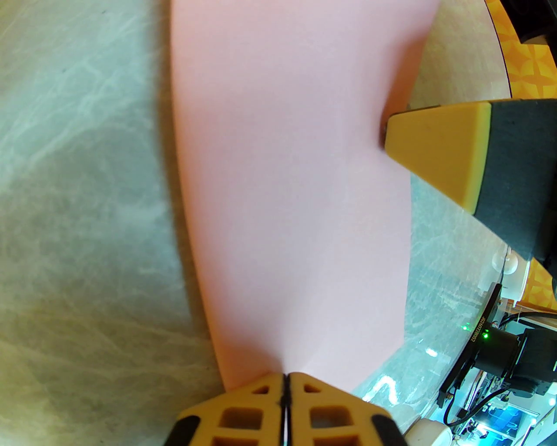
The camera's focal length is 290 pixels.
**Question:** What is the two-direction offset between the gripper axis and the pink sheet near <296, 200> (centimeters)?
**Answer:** 1.1 right / 5.4 up

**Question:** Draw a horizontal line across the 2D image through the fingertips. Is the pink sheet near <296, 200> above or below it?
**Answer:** above

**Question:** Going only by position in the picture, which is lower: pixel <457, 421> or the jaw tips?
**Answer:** pixel <457, 421>

